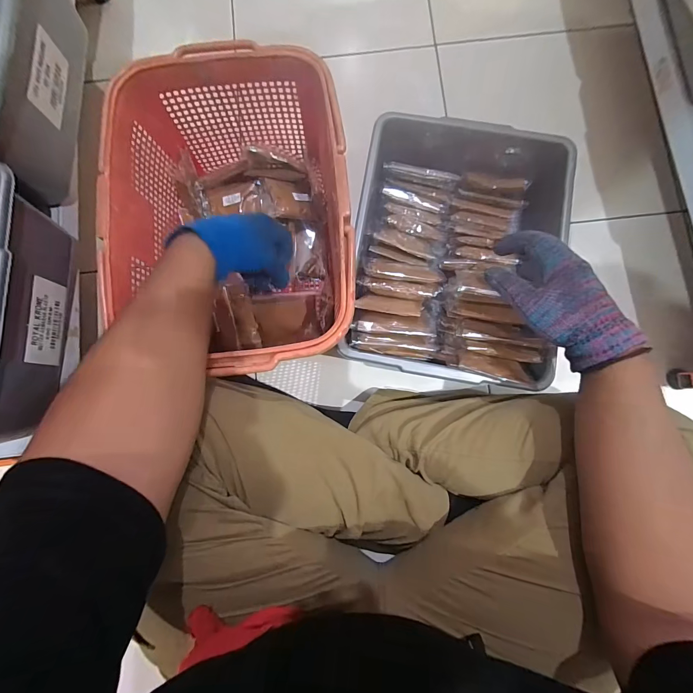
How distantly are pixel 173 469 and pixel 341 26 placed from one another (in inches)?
32.36

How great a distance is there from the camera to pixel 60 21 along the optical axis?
43.3cm

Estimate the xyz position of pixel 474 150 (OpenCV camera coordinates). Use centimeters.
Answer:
(21.1, -32.2, 55.9)

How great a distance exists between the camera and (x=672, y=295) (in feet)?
1.984

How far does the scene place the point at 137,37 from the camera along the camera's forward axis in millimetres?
672

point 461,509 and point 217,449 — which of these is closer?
point 217,449

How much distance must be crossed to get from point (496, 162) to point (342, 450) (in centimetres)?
52.0

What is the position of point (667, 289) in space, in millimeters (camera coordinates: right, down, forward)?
(580, -104, 614)

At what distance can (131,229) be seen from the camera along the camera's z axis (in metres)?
0.433

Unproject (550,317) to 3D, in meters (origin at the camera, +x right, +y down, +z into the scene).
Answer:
(0.213, -0.030, 0.354)

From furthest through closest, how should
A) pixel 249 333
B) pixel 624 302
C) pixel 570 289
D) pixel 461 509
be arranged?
1. pixel 624 302
2. pixel 249 333
3. pixel 461 509
4. pixel 570 289

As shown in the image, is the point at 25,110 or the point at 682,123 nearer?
the point at 25,110

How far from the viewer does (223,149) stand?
1.826 ft

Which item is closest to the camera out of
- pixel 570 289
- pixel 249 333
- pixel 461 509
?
pixel 570 289

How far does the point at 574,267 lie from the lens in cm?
35.5

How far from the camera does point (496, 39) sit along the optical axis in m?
0.665

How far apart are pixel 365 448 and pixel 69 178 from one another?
54.6 cm

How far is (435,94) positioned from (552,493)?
2.291 ft

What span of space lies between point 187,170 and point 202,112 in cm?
8.8

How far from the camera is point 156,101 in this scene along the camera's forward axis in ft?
1.511

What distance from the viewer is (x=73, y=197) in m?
0.490

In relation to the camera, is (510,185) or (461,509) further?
(510,185)

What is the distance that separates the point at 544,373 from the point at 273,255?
41.3cm
